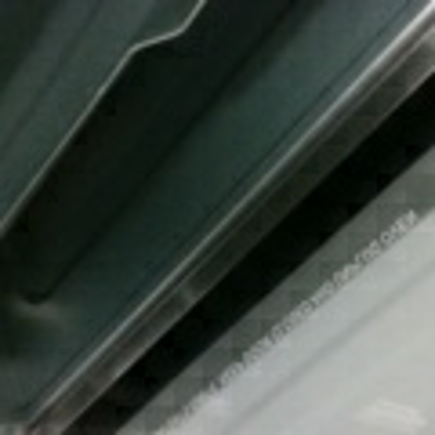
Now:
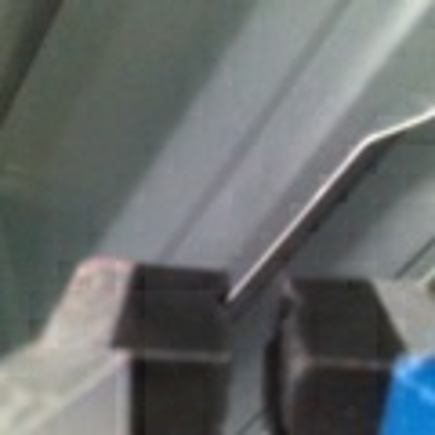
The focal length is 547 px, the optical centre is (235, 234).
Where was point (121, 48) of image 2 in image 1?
out of view
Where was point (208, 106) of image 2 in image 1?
[53, 39]
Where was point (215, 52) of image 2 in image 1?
out of view
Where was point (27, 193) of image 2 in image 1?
out of view
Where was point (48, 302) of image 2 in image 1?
out of view
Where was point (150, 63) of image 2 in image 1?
out of view
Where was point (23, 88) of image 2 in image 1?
out of view
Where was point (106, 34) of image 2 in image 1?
out of view
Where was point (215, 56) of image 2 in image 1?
out of view
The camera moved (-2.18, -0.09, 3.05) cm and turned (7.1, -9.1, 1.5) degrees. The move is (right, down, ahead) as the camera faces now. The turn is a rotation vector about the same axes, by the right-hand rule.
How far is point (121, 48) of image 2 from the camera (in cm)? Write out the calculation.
Match in image 1: out of view, so can't triangulate
Estimated depth ~ 19.6 cm
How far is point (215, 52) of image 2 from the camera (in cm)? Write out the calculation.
Match in image 1: out of view, so can't triangulate
Estimated depth ~ 16.0 cm
